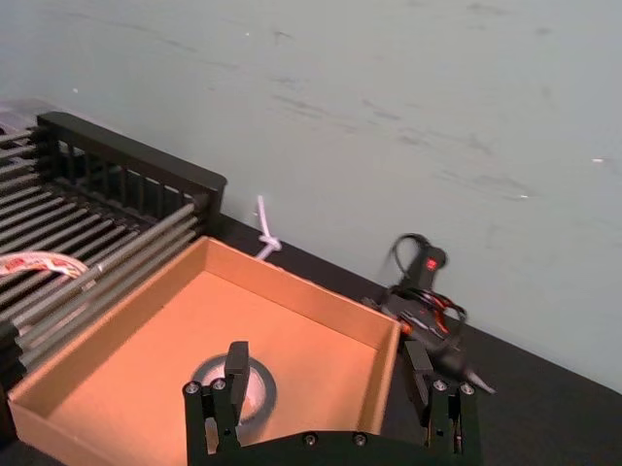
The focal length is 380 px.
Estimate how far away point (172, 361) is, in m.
0.289
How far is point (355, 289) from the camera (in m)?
0.420
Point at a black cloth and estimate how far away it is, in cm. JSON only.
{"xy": [549, 416], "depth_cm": 34.0}
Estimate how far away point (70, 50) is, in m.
0.473
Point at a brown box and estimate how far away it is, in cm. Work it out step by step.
Position in the image: (102, 403)
Endpoints: (24, 379), (388, 319)
Apparent span = √((388 - 24)² + (379 - 319)²) = 369 px
True span ≈ 26.2 cm
Depth = focal length · true span / apparent span = 380 · 26.2 / 369 = 27.0 cm
